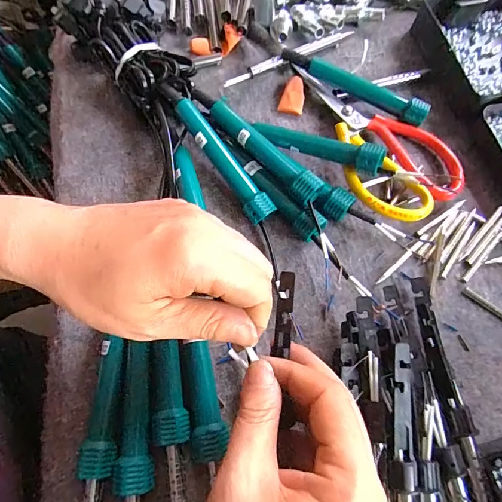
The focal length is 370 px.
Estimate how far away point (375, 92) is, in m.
0.341
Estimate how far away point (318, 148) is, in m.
0.308
